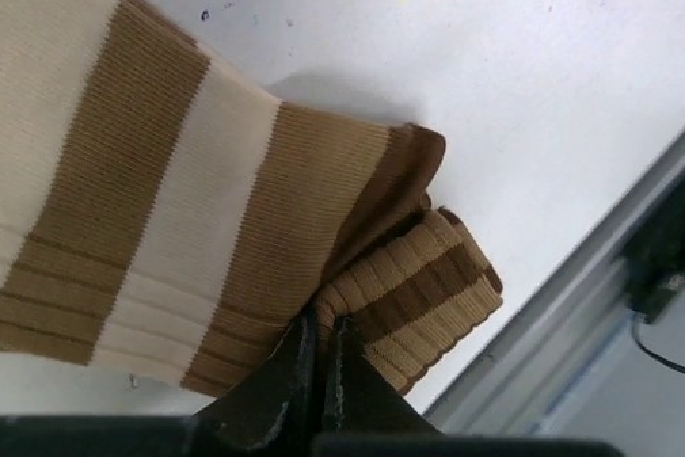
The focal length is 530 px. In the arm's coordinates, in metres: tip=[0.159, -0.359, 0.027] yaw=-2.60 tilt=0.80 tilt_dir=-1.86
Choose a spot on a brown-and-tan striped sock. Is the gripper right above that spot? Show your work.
Brown-and-tan striped sock: at (133, 213)
Where the gripper would land: (298, 306)
Error right in the picture ≈ -0.044 m
Error up in the picture ≈ 0.037 m
Picture right, in the arm's axes = (cos(yaw), sin(yaw)) = (cos(-2.60), sin(-2.60)) = (-0.857, -0.516)
Picture up, in the arm's axes = (-sin(yaw), cos(yaw)) = (0.516, -0.857)
Move = error right × picture right + error up × picture up = -0.044 × (-0.857, -0.516) + 0.037 × (0.516, -0.857) = (0.057, -0.009) m
New position = tip + move = (0.159, -0.359) + (0.057, -0.009) = (0.216, -0.368) m
Distance to move = √(0.057² + (-0.009)²) = 0.058 m
Lined up (within 0.02 m)? 0.058 ≥ 0.02, so no
